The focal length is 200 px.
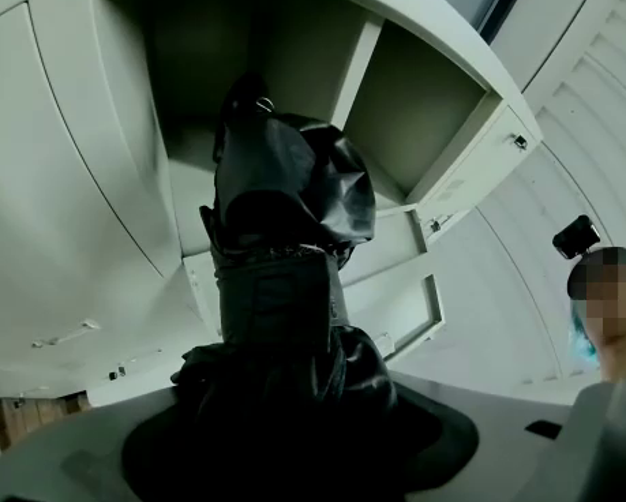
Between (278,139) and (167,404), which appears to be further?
(278,139)

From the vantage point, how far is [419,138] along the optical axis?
34.5 cm

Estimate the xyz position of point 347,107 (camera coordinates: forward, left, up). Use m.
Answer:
(0.208, -0.039, 0.161)

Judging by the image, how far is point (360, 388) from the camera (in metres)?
0.085

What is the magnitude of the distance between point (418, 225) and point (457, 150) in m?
0.155

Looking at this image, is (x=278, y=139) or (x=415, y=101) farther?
(x=415, y=101)

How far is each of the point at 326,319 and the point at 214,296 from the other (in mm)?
176

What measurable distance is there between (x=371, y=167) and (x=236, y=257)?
41.2cm

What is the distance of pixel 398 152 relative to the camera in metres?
0.393

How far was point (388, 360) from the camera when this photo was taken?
1.018 feet

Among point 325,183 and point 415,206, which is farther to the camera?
point 415,206

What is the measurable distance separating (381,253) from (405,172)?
18.4 cm

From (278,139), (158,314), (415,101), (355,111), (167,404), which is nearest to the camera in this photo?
(167,404)

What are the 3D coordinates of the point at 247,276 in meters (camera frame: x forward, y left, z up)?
(0.104, 0.034, -0.013)

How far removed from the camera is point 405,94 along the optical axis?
1.114ft

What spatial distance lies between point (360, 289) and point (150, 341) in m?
0.436

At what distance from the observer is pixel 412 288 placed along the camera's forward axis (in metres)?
0.368

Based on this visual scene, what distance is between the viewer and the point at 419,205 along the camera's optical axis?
39.5 cm

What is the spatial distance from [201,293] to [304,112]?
273 mm

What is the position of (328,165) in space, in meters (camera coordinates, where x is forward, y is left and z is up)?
(0.116, -0.009, 0.049)

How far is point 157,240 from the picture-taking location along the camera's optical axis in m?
0.166

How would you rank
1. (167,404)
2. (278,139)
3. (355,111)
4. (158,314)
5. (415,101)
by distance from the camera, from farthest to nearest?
1. (355,111)
2. (415,101)
3. (158,314)
4. (278,139)
5. (167,404)

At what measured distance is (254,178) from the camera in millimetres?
104
